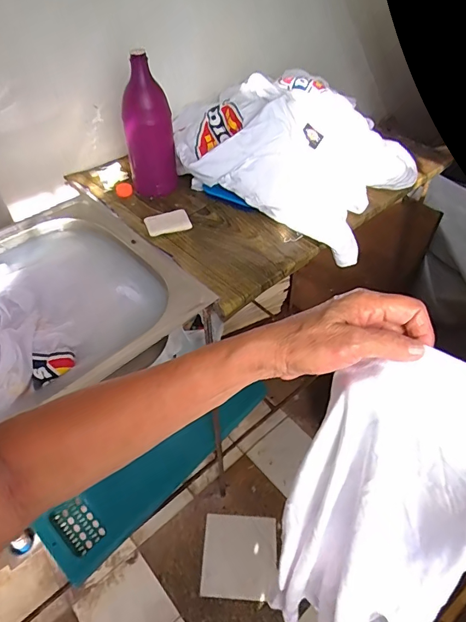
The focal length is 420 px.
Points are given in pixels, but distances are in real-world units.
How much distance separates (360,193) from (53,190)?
0.638 meters

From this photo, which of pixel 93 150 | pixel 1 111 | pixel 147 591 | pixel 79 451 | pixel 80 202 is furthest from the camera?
pixel 147 591

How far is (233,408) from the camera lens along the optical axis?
1094 millimetres

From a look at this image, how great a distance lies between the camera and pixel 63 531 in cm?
93.7

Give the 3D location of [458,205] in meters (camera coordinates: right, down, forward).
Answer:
(0.580, -0.272, 1.078)

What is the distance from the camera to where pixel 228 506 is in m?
1.232

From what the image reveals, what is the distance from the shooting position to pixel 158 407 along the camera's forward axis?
11.99 inches

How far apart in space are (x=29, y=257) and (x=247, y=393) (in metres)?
0.633

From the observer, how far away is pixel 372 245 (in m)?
1.121

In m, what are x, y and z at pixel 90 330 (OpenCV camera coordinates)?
(-0.215, 0.029, 0.627)

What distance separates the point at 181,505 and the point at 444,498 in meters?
1.048

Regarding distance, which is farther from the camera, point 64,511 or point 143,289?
point 64,511

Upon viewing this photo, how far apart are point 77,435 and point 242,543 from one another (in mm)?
1038

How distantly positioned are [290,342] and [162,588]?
1074 millimetres

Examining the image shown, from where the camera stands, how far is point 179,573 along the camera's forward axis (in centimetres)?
111.4

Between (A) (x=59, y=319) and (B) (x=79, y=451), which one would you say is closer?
(B) (x=79, y=451)

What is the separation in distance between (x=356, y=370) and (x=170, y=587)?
3.422 ft

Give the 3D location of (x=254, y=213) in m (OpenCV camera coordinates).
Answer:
(0.041, -0.184, 0.782)

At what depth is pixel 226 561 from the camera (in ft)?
3.736

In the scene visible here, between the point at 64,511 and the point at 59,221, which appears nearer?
the point at 59,221

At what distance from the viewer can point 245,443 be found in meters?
1.364

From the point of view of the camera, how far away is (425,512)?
36.4cm

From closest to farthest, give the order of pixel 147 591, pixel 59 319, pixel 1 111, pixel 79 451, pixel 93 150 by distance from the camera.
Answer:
1. pixel 79 451
2. pixel 59 319
3. pixel 1 111
4. pixel 93 150
5. pixel 147 591
